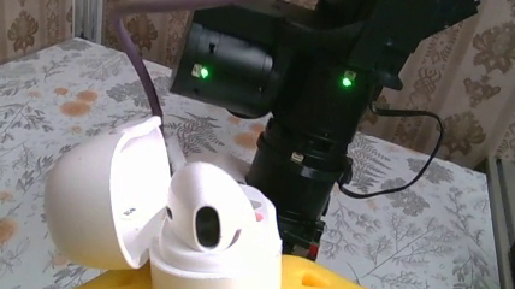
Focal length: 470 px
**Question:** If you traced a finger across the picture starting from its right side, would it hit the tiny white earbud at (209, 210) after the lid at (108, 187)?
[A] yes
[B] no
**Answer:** [B] no

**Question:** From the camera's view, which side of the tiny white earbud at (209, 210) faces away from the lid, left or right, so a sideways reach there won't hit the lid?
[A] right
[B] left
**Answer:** [A] right

